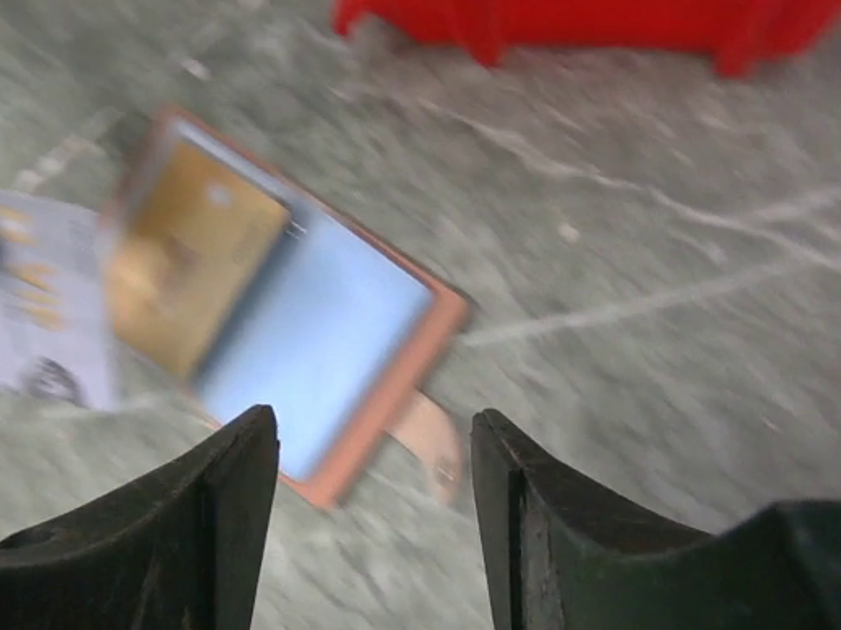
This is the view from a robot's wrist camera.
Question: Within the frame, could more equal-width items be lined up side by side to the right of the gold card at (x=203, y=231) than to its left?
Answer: yes

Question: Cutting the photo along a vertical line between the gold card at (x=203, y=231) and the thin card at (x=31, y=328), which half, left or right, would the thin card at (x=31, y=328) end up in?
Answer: left

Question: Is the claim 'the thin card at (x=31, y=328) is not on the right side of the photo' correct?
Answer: yes

